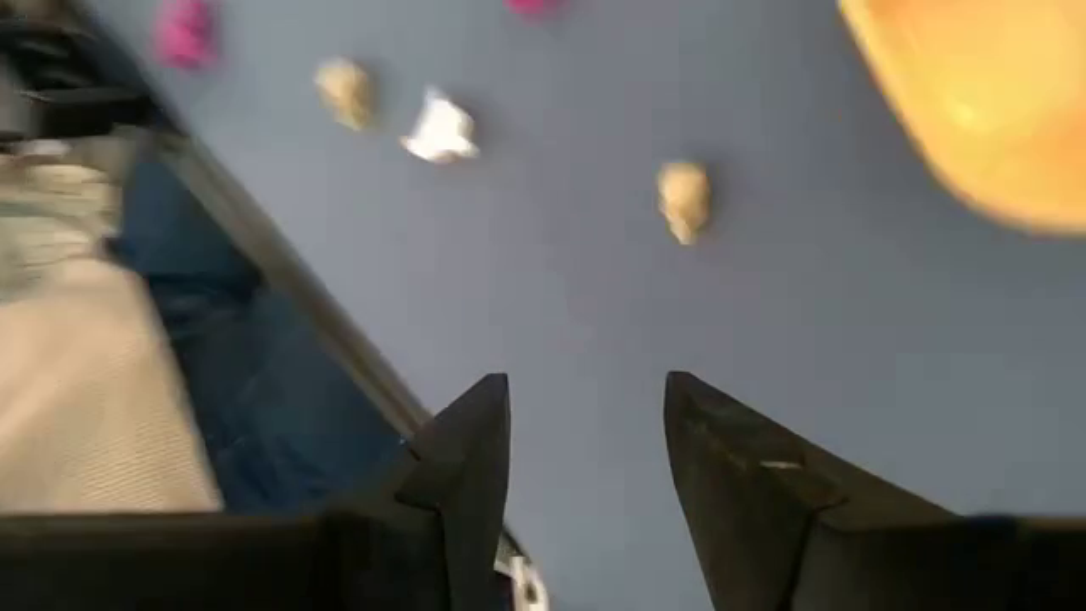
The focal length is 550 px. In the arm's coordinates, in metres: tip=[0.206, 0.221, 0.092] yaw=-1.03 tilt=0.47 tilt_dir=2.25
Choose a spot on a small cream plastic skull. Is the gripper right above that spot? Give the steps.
Small cream plastic skull: at (684, 179)
Spot straight below the gripper: (699, 257)
Gap right in the picture ~ -0.007 m
Gap up in the picture ~ 0.027 m
Picture right, in the arm's axes = (cos(yaw), sin(yaw)) = (cos(-1.03), sin(-1.03)) = (0.515, -0.857)
Picture up, in the arm's axes = (-sin(yaw), cos(yaw)) = (0.857, 0.515)
Move = gap right * picture right + gap up * picture up = -0.007 * (0.515, -0.857) + 0.027 * (0.857, 0.515) = (0.020, 0.020) m
Goal = tip + move = (0.206, 0.221) + (0.020, 0.020) = (0.226, 0.241) m
Length of the move = sqrt(0.020**2 + 0.020**2) = 0.028 m
Lined up (within 0.02 m)? 0.028 >= 0.02, so no
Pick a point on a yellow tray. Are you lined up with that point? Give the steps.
Yellow tray: at (978, 60)
Spot straight below the gripper: (699, 257)
Gap right in the picture ~ 0.061 m
Gap up in the picture ~ 0.063 m
Picture right, in the arm's axes = (cos(yaw), sin(yaw)) = (cos(-1.03), sin(-1.03)) = (0.515, -0.857)
Picture up, in the arm's axes = (-sin(yaw), cos(yaw)) = (0.857, 0.515)
Move = gap right * picture right + gap up * picture up = 0.061 * (0.515, -0.857) + 0.063 * (0.857, 0.515) = (0.085, -0.020) m
Goal = tip + move = (0.206, 0.221) + (0.085, -0.020) = (0.291, 0.201) m
Length of the move = sqrt(0.085**2 + (-0.020)**2) = 0.087 m
Lined up (within 0.02 m)? 0.087 >= 0.02, so no
